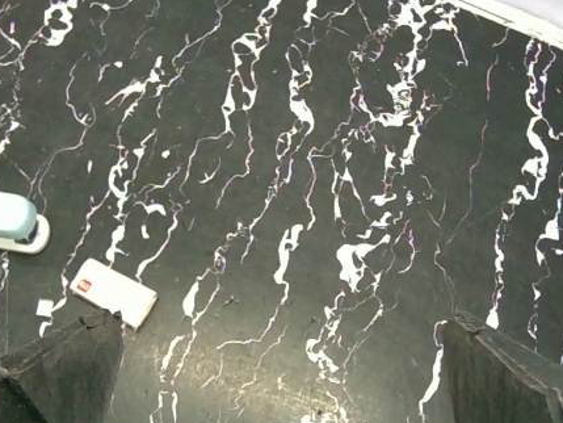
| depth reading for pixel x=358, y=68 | 52.5cm |
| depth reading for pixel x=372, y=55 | 53.3cm |
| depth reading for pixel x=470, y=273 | 46.9cm |
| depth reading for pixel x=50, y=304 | 41.6cm |
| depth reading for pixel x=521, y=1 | 57.1cm |
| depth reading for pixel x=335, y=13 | 54.3cm |
